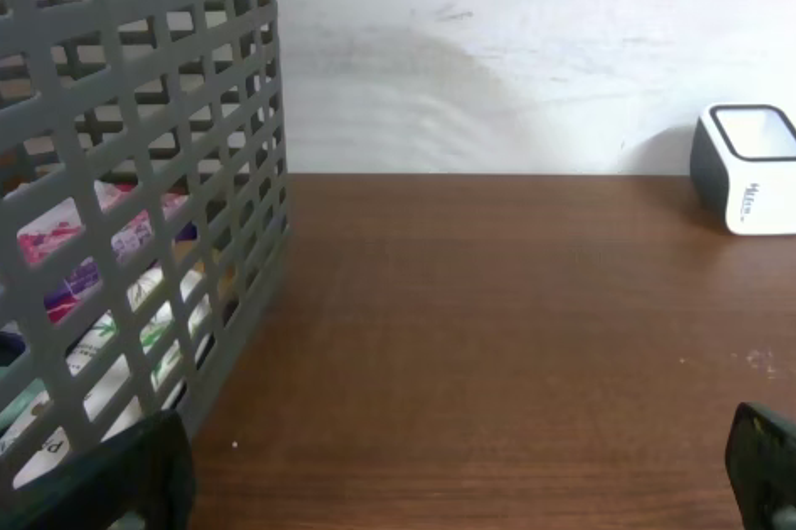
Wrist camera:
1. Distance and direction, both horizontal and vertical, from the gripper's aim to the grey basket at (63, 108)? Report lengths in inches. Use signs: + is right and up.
-4.8, +1.4
